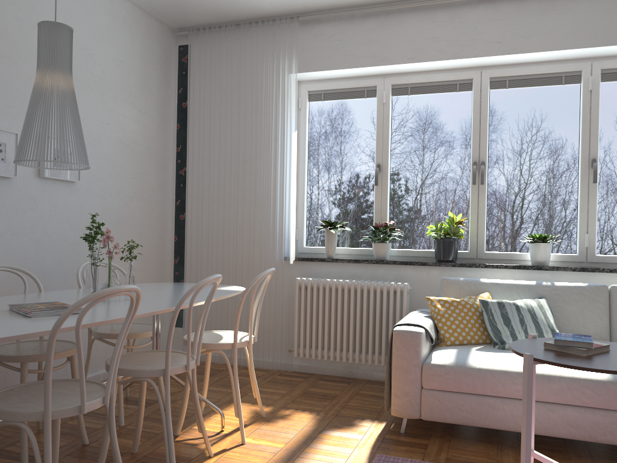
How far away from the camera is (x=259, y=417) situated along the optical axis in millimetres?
3237

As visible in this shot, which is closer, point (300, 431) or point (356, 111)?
point (300, 431)

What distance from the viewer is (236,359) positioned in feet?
9.46

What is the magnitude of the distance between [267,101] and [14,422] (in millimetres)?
3257

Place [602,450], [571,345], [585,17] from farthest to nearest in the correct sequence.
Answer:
[585,17] > [602,450] > [571,345]

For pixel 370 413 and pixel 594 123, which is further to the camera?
pixel 594 123

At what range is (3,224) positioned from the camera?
316 centimetres

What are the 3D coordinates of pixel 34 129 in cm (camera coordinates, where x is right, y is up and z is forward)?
(-109, 44, 214)

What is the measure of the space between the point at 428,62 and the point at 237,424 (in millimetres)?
2913

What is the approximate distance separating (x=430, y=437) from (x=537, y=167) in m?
2.21

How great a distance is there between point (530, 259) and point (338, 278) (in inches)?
57.4

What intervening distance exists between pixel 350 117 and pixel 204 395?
2550 millimetres

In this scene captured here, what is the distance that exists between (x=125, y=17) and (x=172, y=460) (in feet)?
11.0

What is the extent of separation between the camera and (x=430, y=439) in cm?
294

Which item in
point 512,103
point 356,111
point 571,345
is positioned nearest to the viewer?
point 571,345

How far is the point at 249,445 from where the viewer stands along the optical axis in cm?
280

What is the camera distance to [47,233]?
11.4 ft

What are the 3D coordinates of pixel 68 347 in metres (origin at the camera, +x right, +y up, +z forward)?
(-1.21, -0.54, 2.70)

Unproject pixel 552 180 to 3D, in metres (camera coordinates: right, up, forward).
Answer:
(1.82, 0.45, 3.99)

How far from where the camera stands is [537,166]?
402 cm

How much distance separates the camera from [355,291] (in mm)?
4045

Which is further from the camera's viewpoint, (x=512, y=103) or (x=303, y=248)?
(x=303, y=248)

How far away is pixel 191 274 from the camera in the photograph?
182 inches
